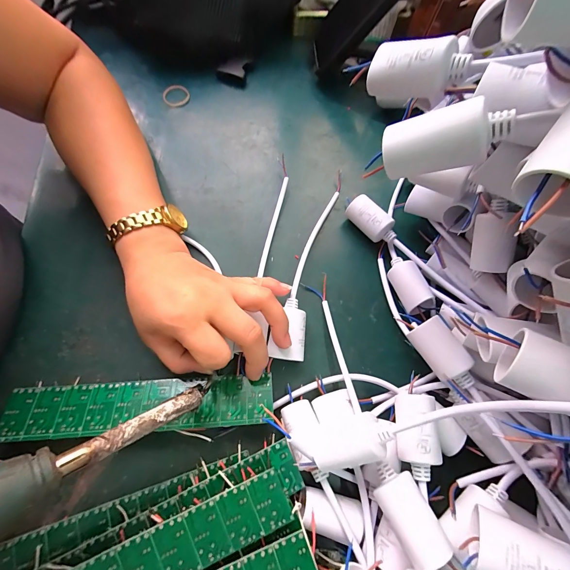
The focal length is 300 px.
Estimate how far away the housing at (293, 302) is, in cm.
29.4
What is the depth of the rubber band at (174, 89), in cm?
36.6
